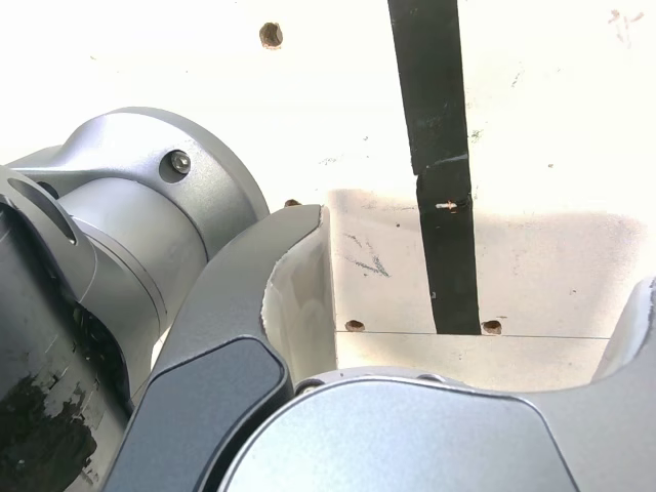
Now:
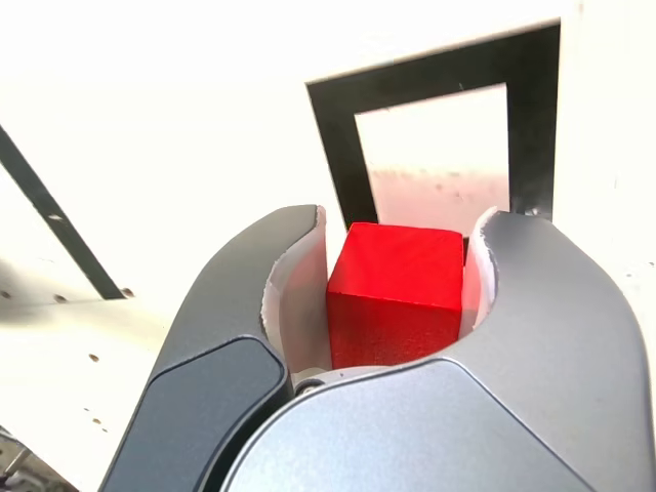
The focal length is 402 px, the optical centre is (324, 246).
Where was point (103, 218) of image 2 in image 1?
[544, 212]
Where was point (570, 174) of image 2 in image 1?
out of view
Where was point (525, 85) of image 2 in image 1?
out of view
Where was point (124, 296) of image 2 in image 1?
[480, 332]
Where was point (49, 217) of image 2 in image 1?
[434, 204]
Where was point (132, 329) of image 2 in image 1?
[453, 376]
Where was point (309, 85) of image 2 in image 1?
out of view
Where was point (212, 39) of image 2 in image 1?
out of view
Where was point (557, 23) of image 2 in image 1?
out of view
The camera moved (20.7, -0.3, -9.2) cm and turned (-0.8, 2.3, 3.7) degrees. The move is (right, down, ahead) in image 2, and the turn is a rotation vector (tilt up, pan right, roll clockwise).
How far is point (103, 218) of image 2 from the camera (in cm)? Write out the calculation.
Same point in image 1: (544, 212)
Lens distortion: small
Without the rotation = (544, 212) rotated by (0.8, -2.3, -3.7) degrees = (521, 194)
Shift in x = 521 - 103 = 418 px
Pixels from centre = 521 - 324 = 197 px
Depth = (focal length * move right - pixels from centre * move ahead) / shift = (402 * 20.7 - 197 * (-9.2)) / 418 = (8321.4 - (-1812.4)) / 418 = 10133.8 / 418 = 24.2 cm
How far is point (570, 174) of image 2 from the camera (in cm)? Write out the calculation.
Same point in image 1: out of view, so can't triangulate
Depth ~ 17.1 cm
